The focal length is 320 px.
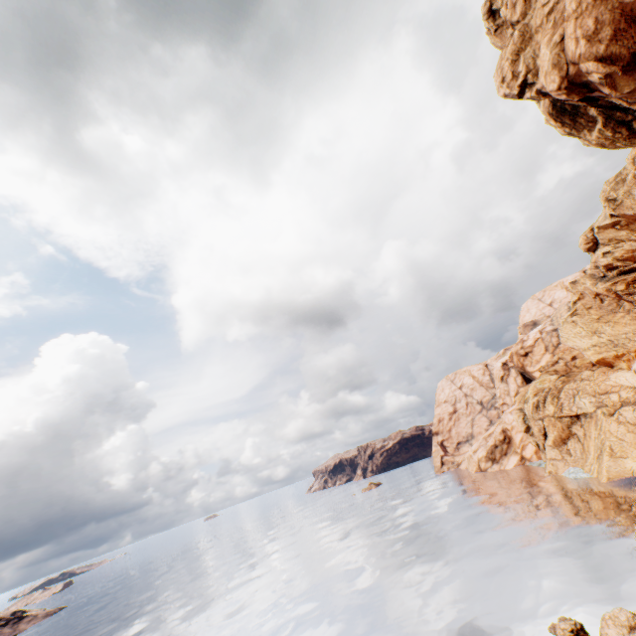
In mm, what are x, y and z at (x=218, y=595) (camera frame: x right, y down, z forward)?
(-17156, 47712, 54625)

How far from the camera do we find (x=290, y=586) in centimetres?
4641

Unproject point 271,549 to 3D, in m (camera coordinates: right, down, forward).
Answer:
(-11.05, 55.26, 76.06)

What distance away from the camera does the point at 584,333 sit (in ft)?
186

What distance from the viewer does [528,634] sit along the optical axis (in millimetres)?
21359

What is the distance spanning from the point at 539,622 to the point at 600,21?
3379cm

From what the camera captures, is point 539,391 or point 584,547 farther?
point 539,391

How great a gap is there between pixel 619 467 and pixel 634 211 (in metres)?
33.7

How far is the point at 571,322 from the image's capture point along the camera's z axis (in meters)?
59.5

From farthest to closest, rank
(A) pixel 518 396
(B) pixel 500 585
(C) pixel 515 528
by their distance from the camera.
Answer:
1. (A) pixel 518 396
2. (C) pixel 515 528
3. (B) pixel 500 585

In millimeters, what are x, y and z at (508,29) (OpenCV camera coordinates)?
(10753, -16312, 17969)

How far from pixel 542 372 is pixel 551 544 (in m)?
44.9

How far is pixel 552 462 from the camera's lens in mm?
55250

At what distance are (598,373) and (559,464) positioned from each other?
17.2 m

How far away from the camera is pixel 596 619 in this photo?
810 inches

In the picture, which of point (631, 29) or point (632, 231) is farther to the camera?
point (632, 231)

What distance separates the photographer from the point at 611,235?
141 feet

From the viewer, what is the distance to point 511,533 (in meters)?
37.8

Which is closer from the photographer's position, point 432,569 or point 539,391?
point 432,569

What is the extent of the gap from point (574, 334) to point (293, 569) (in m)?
65.3

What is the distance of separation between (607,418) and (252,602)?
194 ft

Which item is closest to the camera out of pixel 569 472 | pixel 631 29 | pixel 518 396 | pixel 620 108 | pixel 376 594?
pixel 631 29

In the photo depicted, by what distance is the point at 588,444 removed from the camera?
5016 centimetres
